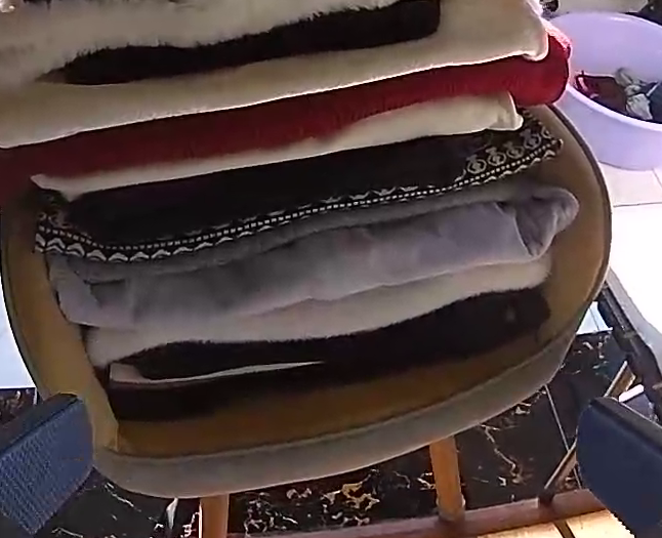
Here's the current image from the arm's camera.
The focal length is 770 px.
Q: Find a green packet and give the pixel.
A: Can't see any green packet
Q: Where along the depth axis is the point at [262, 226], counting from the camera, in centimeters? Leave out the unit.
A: 60.6
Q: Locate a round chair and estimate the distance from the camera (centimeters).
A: [587, 251], 67.8cm
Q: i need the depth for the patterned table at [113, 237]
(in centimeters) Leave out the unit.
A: Not in frame
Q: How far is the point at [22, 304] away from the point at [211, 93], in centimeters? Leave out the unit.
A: 21.7
